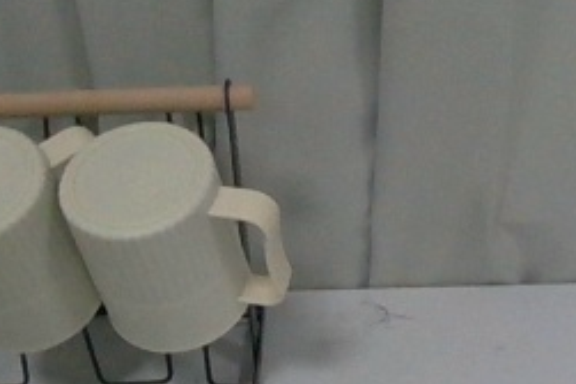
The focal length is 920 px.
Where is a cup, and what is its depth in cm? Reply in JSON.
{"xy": [152, 214], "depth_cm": 41.6}
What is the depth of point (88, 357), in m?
0.560
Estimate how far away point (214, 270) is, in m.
0.452
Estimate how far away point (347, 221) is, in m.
0.603
